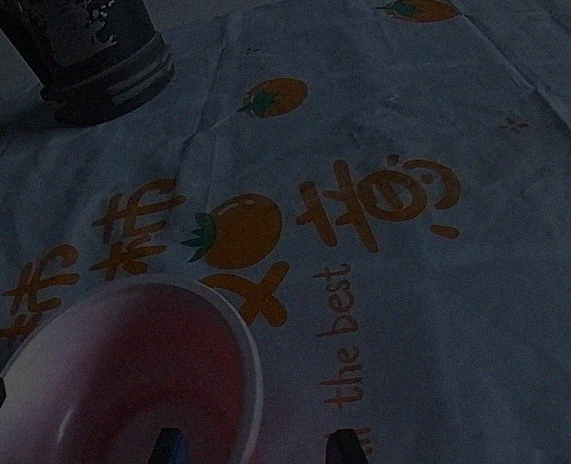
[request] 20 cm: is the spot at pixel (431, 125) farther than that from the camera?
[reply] Yep.
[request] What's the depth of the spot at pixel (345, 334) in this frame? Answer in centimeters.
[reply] From where the picture was taken, the spot at pixel (345, 334) is about 20.0 cm away.
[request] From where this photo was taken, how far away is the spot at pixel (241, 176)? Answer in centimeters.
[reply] Measured from the camera, the spot at pixel (241, 176) is 29.6 cm away.
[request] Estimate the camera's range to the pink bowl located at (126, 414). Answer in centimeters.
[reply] The image puts the pink bowl located at (126, 414) at a depth of 17.2 cm.
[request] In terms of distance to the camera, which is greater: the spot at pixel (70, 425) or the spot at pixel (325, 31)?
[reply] Comparing how far the spot at pixel (70, 425) and the spot at pixel (325, 31) are from the camera, the farther is the spot at pixel (325, 31).
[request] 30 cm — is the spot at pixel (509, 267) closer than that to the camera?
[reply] Yep.
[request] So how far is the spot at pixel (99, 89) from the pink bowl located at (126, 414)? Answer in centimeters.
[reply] The pink bowl located at (126, 414) lies at a distance from the spot at pixel (99, 89) of about 31.5 cm.
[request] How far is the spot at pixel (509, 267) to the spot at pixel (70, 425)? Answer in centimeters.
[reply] From the spot at pixel (509, 267) to the spot at pixel (70, 425) it is 21.0 cm.
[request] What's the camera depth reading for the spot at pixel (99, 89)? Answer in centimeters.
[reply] The distance between the lens and the spot at pixel (99, 89) is 38.9 cm.
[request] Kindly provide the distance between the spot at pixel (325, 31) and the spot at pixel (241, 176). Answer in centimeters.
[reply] In the real scene, the spot at pixel (325, 31) and the spot at pixel (241, 176) are separated by 24.1 cm, point to point.
